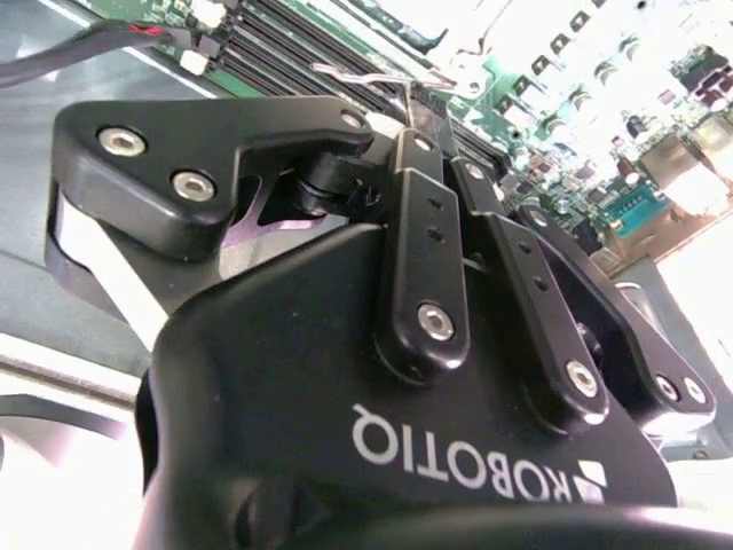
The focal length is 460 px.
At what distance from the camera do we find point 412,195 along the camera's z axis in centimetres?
10.5

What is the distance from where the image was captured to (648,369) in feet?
0.329

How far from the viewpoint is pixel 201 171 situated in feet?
0.283

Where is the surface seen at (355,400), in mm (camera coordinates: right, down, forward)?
(-1, 20, 68)

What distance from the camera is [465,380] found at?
80 millimetres

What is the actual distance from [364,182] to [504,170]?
117 millimetres

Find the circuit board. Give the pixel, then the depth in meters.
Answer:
[573,103], 0.198 meters

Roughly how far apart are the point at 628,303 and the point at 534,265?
3.5 cm

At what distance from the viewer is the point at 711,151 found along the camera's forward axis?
0.199 metres

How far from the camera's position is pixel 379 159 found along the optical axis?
13.0 cm

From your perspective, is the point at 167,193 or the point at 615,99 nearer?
the point at 167,193

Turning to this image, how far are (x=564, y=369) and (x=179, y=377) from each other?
0.211ft

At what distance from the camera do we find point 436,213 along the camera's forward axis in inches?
4.12

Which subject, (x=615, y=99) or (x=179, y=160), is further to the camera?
(x=615, y=99)

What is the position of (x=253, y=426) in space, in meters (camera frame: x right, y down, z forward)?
(-0.014, 0.020, 0.058)

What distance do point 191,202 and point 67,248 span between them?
0.036 metres

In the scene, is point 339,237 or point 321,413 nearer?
point 321,413

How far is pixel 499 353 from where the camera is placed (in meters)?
0.090
